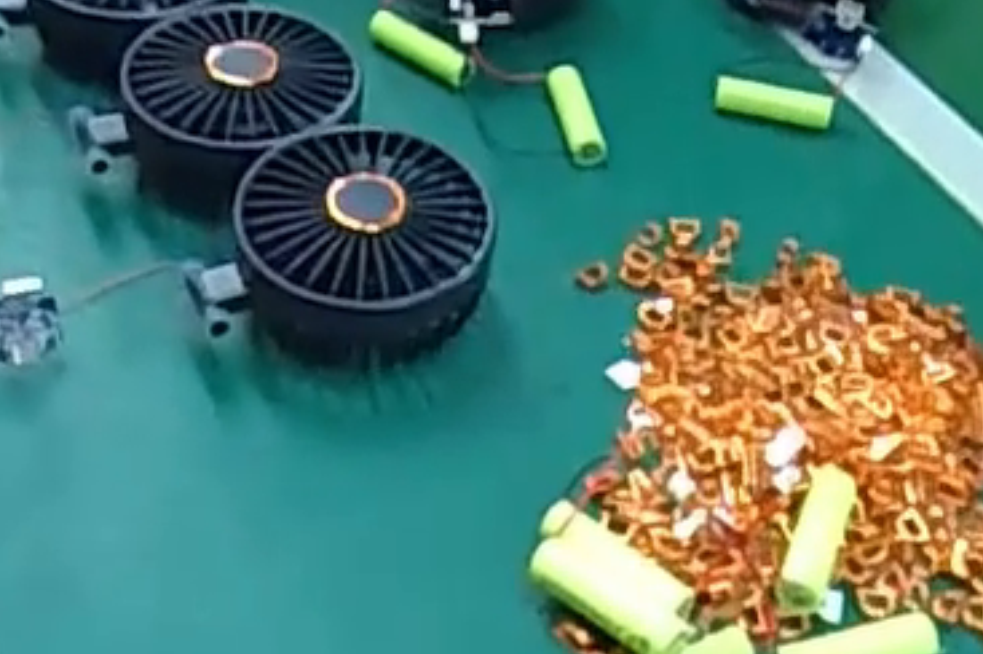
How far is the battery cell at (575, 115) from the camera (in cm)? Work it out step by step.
Edges: (557, 65), (594, 166)
Real size ≈ 4.4 cm
Apparent size = √((594 - 557)² + (166 - 65)²) = 108 px
Focal length ≈ 1510 px
Distance from the camera = focal length × real size / apparent size = 1510 × 4.4 / 108 = 61.5 cm
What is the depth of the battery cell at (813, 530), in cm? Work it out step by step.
Edges: (839, 467), (794, 609)
Real size ≈ 4.6 cm
Apparent size = √((839 - 794)² + (609 - 467)²) = 149 px
Distance from the camera = focal length × real size / apparent size = 1510 × 4.6 / 149 = 46.6 cm
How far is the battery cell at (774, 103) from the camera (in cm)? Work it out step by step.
Edges: (713, 92), (833, 116)
Real size ≈ 5.2 cm
Apparent size = √((833 - 713)² + (116 - 92)²) = 122 px
Distance from the camera = focal length × real size / apparent size = 1510 × 5.2 / 122 = 64.4 cm
